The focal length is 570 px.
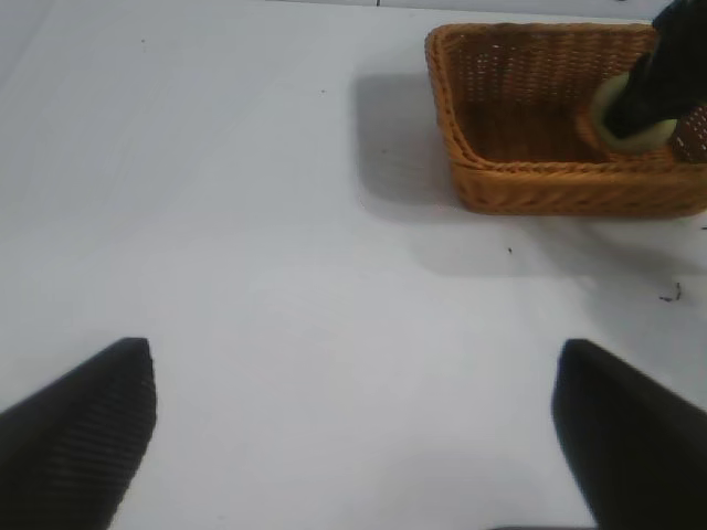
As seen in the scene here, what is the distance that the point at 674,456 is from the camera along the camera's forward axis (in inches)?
3.25

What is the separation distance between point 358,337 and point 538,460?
0.405 ft

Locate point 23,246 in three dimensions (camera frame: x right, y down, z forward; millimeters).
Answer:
(-227, -2, 388)

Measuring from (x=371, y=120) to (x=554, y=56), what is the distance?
153 millimetres

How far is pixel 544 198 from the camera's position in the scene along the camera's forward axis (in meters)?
0.389

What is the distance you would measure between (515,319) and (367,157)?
0.561 ft

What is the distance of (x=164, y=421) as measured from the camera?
324 mm

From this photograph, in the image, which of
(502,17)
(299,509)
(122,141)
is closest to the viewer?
(299,509)

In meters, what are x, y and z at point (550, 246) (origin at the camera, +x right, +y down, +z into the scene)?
(0.133, -0.003, 0.400)

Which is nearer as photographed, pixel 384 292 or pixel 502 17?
pixel 384 292

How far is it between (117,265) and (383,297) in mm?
178

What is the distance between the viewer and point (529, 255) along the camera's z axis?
1.296 ft

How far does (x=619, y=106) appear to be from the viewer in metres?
0.396

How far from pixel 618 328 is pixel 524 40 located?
0.760 feet

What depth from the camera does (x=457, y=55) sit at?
1.466ft

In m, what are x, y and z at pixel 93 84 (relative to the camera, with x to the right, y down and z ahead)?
(-0.225, -0.140, 0.485)

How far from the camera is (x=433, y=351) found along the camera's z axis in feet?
1.153

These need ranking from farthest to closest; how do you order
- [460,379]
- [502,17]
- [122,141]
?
[502,17], [122,141], [460,379]

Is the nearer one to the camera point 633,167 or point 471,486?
point 471,486

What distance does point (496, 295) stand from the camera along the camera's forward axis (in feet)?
1.236

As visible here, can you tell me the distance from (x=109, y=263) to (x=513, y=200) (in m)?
0.275

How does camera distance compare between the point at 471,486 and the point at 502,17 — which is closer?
the point at 471,486

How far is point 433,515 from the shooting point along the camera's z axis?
0.298 meters
